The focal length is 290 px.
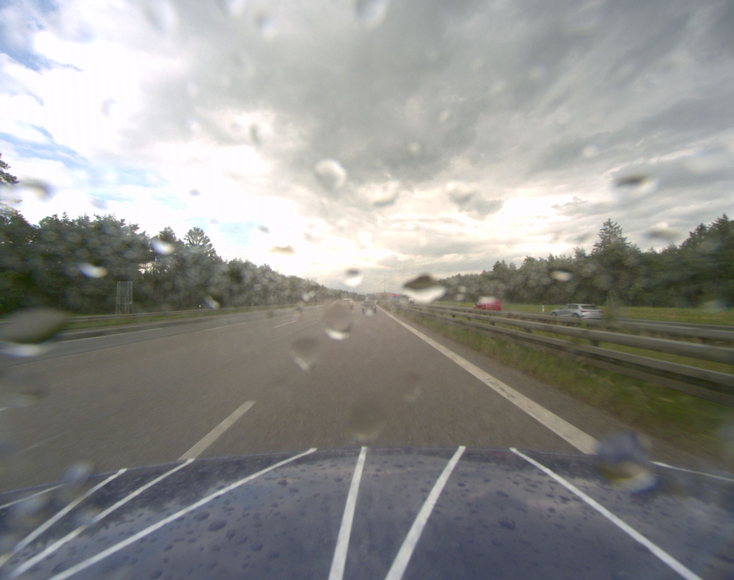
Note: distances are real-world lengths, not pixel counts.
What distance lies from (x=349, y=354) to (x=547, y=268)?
86841mm

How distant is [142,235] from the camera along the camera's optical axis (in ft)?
139

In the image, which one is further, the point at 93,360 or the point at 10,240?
the point at 10,240

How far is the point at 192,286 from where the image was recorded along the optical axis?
6274cm

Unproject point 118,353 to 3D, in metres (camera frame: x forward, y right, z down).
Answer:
(9.82, -8.60, 2.20)

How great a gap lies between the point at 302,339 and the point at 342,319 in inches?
442

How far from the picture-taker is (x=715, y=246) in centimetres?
4092

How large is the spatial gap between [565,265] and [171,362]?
8660cm

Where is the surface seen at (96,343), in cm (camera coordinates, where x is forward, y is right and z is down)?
(1245, -1187, 236)

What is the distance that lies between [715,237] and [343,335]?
58.1 meters

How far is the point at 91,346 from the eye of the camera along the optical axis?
1167cm

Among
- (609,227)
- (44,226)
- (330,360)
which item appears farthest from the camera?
(609,227)

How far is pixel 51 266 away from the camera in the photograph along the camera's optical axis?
30.6 m

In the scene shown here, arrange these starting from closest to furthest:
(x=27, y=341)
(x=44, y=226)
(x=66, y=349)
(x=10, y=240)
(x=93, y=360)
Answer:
(x=93, y=360)
(x=66, y=349)
(x=27, y=341)
(x=10, y=240)
(x=44, y=226)

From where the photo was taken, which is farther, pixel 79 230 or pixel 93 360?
pixel 79 230

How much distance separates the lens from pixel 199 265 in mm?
54025

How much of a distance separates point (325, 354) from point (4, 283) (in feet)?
110

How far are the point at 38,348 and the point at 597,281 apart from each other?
254 ft

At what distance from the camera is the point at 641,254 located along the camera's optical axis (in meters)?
59.8

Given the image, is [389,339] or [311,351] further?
[389,339]

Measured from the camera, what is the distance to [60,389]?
5724 millimetres

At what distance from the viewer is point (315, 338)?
1248 centimetres

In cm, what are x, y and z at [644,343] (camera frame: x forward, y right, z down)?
(579, 554, 109)
